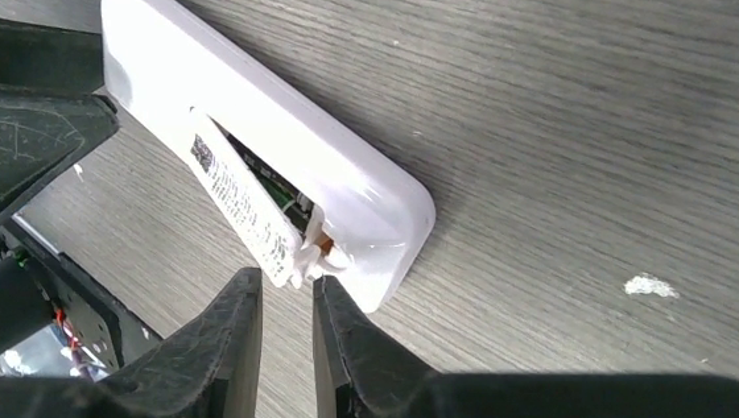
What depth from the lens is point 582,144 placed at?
126mm

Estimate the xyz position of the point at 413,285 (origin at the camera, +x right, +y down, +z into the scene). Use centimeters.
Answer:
(1.3, 2.3, 17.8)

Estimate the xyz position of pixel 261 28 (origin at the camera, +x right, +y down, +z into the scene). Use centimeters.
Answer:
(-3.2, -5.3, 16.6)

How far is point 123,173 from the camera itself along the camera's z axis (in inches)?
10.51

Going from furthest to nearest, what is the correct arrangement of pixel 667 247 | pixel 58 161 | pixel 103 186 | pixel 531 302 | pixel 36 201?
pixel 36 201 → pixel 103 186 → pixel 58 161 → pixel 531 302 → pixel 667 247

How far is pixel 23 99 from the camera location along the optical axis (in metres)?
0.16

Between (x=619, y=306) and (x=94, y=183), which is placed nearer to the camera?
(x=619, y=306)

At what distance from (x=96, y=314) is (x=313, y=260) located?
0.897 ft

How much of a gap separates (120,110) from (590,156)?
19.5cm

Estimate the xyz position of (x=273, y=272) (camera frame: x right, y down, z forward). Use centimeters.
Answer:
(-2.9, 1.9, 16.7)

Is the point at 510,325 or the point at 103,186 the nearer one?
the point at 510,325

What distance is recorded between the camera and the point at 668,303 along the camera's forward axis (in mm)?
132

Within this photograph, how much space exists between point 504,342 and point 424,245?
3.5cm

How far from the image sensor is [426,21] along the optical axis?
0.439 feet

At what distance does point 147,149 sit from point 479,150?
0.16 meters

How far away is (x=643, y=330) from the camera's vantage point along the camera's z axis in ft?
0.45

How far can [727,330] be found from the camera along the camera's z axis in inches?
4.99

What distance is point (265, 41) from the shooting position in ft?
0.55

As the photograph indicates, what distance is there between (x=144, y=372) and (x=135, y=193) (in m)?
0.21

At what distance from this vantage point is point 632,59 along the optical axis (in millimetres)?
113

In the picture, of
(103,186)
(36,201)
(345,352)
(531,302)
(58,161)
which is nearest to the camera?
(345,352)

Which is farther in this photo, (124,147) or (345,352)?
(124,147)

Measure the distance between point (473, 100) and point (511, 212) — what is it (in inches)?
1.16
